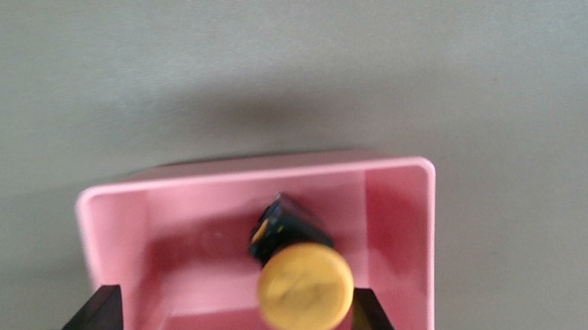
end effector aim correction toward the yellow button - Right 27 mm, up 7 mm.
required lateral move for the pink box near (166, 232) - Left.
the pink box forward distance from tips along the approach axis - 70 mm.
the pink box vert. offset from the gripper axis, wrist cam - Up 6 mm.
